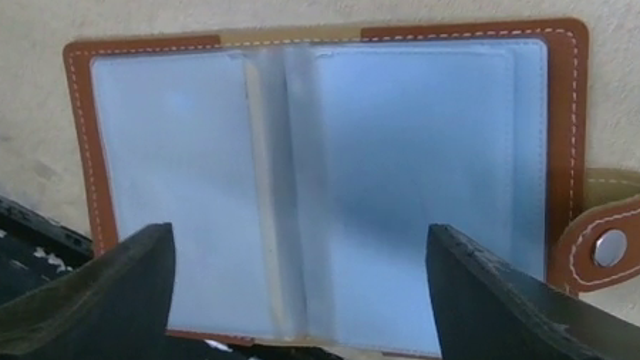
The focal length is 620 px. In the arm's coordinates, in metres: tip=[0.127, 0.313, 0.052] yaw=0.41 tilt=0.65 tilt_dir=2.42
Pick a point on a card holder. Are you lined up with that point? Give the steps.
Card holder: pixel (303, 143)
Where the gripper would land if lowered straight down: (339, 199)
Offset right in the image ≈ -0.011 m
Offset up in the image ≈ 0.017 m
Image right, in the arm's axes = (cos(yaw), sin(yaw)) = (cos(0.41), sin(0.41)) = (0.917, 0.399)
Image up, in the arm's axes = (-sin(yaw), cos(yaw)) = (-0.399, 0.917)
Move = offset right · image right + offset up · image up = -0.011 · (0.917, 0.399) + 0.017 · (-0.399, 0.917) = (-0.017, 0.011) m
Target = tip + move = (0.127, 0.313) + (-0.017, 0.011) = (0.110, 0.324) m
Length of the move = √((-0.017)² + 0.011²) = 0.02025 m
Lined up (within 0.02 m)? 0.02025 ≥ 0.02, so no
